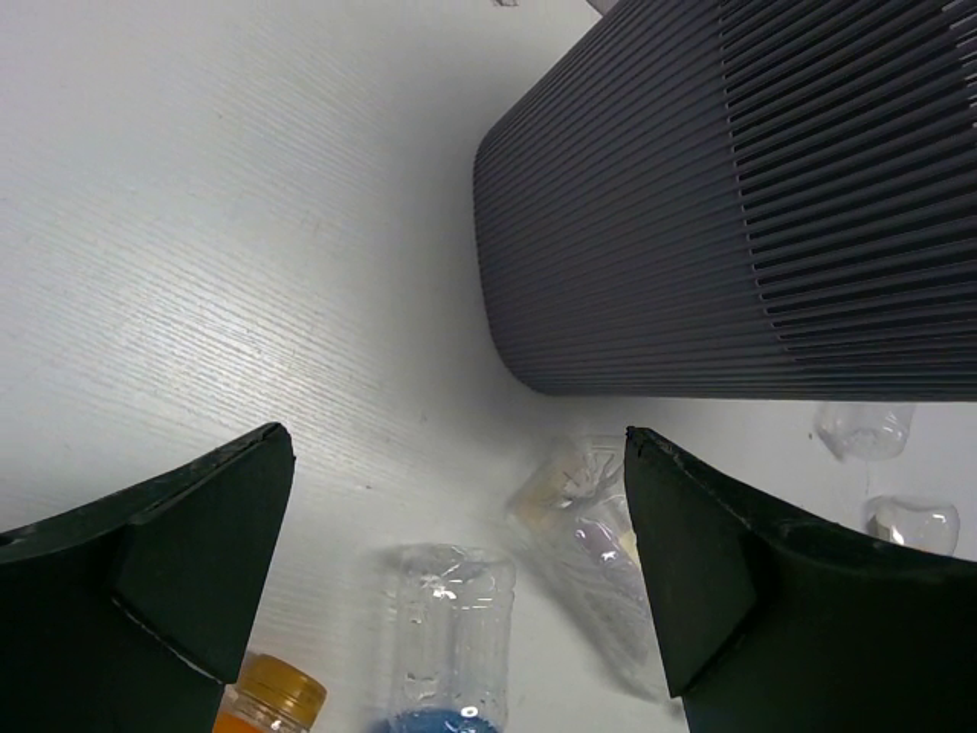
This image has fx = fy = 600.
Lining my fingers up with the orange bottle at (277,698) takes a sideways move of 3 inches left.
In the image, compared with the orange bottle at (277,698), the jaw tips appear higher.
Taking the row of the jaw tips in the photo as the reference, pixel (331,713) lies below it.
